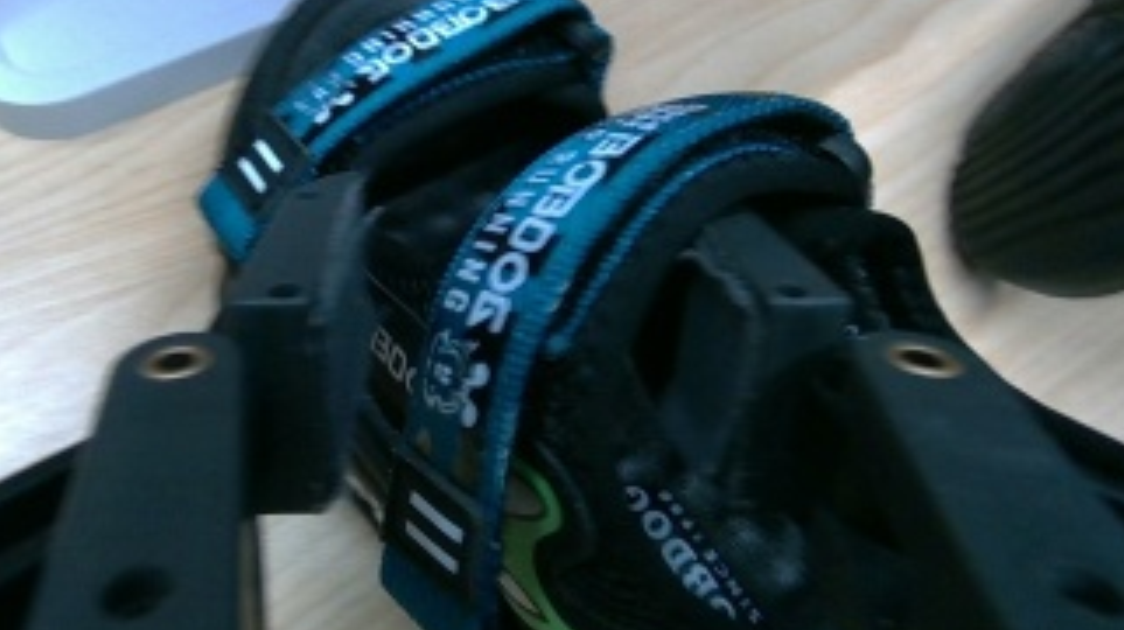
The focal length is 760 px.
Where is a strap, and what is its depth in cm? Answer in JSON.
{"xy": [463, 36], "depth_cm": 12.4}
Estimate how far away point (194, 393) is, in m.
0.069
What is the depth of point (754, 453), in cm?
7.6
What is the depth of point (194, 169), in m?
0.178
